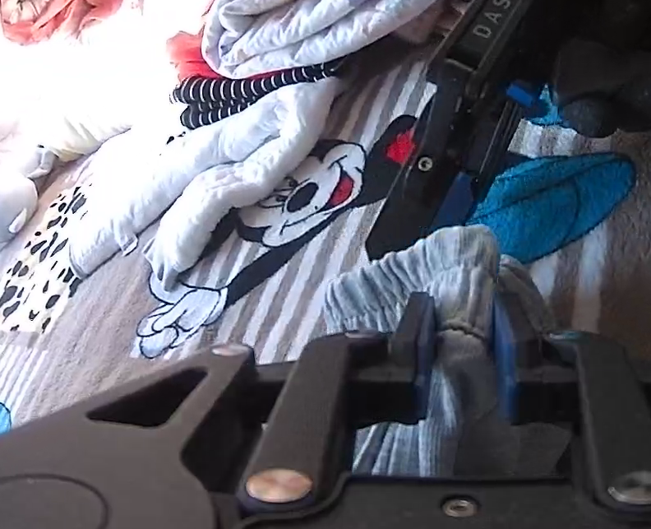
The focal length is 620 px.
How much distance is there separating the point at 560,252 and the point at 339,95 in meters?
0.30

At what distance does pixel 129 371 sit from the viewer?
0.43m

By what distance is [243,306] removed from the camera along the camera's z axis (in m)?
0.41

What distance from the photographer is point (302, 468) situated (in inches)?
2.76

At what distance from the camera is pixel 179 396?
0.301 feet

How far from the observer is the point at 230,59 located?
0.52m

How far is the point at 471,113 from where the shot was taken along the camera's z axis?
0.20m

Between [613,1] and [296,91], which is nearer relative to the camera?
[613,1]

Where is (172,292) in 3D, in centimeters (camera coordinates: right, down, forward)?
(-12.2, 2.4, 47.7)

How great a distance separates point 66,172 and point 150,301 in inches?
22.73

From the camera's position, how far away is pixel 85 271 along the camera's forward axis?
23.55 inches

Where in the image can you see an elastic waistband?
[438,273]

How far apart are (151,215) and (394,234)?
0.41m

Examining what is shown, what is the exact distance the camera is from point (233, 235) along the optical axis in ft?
1.55

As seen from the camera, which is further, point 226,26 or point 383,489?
point 226,26

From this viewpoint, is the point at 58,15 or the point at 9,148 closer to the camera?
the point at 58,15

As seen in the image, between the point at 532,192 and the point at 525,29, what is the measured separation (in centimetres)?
13.5

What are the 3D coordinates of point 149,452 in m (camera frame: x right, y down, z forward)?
(-0.023, 0.024, 0.072)
